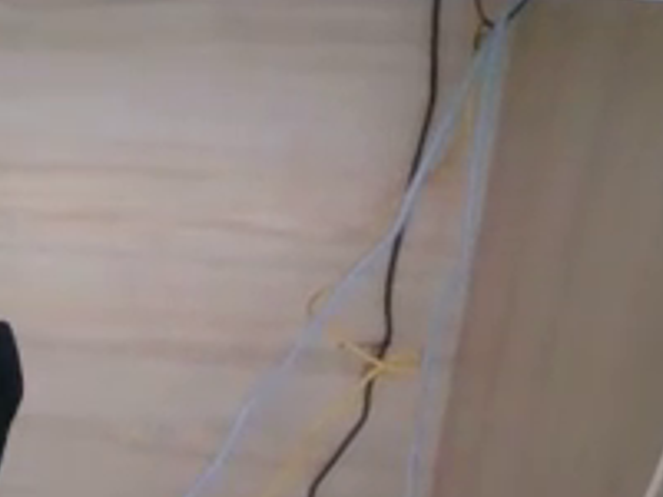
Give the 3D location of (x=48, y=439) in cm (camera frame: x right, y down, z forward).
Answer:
(-29.0, 20.1, 116.2)

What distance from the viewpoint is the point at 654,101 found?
49.2 cm

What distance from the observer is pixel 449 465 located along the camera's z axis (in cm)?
101.6

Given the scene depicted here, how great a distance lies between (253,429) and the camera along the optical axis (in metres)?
1.139

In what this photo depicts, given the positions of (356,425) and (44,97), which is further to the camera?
(356,425)

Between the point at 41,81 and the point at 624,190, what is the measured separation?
53.1 cm

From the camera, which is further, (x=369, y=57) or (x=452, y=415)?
(x=452, y=415)

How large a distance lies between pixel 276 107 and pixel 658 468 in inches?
21.17

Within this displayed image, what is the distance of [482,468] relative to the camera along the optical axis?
2.791 feet

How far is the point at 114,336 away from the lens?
1.068 metres

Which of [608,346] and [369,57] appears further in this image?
[369,57]

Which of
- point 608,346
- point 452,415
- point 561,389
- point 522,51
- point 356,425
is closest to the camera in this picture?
point 608,346

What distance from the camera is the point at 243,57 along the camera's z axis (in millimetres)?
883

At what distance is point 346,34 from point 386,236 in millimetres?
192

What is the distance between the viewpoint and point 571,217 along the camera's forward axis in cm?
62.4

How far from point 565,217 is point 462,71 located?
0.248 meters

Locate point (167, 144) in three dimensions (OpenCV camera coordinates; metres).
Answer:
(-0.128, -0.082, 0.934)

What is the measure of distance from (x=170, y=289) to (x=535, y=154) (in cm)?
42.2

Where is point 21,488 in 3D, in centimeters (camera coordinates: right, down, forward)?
(-33.4, 26.5, 121.4)

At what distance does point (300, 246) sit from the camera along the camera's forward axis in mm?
992

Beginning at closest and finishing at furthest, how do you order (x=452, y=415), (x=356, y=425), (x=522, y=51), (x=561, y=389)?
(x=561, y=389), (x=522, y=51), (x=452, y=415), (x=356, y=425)

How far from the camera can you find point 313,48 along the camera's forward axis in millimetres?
873

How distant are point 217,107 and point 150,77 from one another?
0.182ft
